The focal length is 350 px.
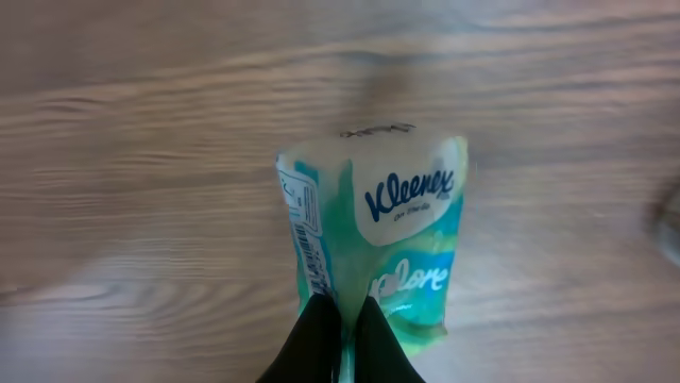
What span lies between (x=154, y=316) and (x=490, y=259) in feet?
0.918

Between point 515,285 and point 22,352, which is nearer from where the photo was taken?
point 515,285

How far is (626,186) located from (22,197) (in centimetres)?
43.9

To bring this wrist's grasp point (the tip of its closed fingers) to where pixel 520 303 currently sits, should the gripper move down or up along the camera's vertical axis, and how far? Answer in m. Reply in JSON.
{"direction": "down", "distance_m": 0.043}

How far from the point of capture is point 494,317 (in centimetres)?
24.3

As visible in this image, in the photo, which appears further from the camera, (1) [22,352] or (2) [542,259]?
(1) [22,352]

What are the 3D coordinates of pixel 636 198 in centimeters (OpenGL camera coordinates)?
(17.4, -0.4, -20.1)

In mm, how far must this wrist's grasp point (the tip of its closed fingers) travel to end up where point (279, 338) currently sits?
213

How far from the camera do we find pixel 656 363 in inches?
9.13

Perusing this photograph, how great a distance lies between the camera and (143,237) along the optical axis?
0.275 meters

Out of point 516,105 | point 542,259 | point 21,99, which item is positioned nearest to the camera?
point 516,105

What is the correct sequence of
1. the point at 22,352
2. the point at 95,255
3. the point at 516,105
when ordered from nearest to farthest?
the point at 516,105 < the point at 95,255 < the point at 22,352

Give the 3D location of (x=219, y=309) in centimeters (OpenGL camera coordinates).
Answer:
(-10.1, -9.6, -28.4)

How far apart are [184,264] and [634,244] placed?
314 millimetres

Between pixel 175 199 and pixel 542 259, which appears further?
pixel 175 199

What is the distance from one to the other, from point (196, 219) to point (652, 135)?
0.296 metres

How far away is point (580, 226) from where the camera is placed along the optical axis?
212 mm

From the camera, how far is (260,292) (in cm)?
27.1

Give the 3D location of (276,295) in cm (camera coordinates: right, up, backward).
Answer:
(-5.0, -8.0, -27.0)

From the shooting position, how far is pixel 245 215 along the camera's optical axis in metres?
0.251

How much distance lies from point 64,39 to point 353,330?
0.280 metres

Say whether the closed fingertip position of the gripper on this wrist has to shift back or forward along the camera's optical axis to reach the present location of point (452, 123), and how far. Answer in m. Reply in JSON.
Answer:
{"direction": "forward", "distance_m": 0.111}

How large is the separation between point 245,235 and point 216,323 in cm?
9.2

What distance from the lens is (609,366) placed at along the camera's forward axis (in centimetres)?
23.9

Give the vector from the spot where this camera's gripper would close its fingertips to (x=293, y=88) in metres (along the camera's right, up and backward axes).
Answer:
(-0.029, 0.099, -0.121)

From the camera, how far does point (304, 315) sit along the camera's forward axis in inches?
3.15

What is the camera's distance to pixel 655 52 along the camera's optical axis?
0.583 feet
